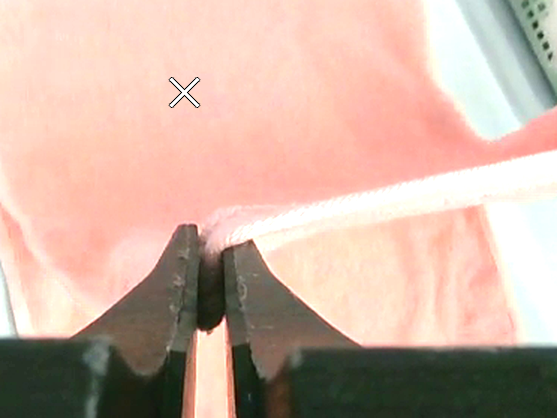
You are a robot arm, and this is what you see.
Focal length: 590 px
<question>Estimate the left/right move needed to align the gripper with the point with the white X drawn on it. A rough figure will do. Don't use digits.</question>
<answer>Left: eighteen millimetres</answer>
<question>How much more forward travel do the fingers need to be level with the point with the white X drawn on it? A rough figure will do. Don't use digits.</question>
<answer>One hundred seventy-eight millimetres</answer>
